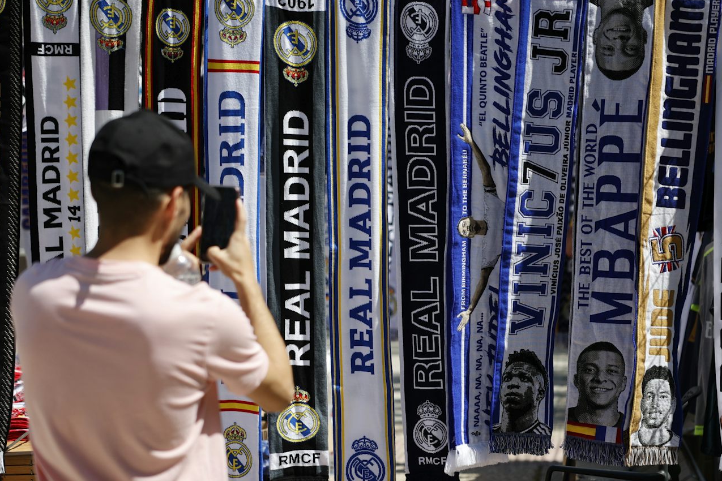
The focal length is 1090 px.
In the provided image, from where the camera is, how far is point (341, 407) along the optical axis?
4.11m

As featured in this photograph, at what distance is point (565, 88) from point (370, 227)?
0.87m

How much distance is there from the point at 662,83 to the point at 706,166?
1.15 feet

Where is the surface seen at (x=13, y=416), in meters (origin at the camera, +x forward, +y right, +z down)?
(4.40, -1.42, 0.72)

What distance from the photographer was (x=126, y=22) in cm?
402

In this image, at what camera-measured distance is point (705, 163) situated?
4.00m

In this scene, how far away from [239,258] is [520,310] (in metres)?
1.96

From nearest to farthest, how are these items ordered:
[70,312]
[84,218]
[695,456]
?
[70,312] < [84,218] < [695,456]

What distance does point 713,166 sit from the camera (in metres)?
4.04

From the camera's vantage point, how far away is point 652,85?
156 inches

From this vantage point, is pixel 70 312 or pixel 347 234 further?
pixel 347 234

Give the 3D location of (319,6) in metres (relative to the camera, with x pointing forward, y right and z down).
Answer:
(4.08, -0.16, -0.87)

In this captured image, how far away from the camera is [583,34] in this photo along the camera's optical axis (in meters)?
4.00

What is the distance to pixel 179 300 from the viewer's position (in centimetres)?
207

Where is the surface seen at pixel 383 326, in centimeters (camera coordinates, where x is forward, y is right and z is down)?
(410, 8, 32)

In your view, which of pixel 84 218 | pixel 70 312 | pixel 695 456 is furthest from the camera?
pixel 695 456

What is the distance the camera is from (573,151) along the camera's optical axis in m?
4.03

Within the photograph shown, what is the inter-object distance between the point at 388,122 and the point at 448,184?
12.7 inches

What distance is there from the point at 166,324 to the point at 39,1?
2.36 metres

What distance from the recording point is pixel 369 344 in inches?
161

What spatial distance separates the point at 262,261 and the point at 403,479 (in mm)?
5150

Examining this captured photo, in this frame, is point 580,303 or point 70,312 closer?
point 70,312
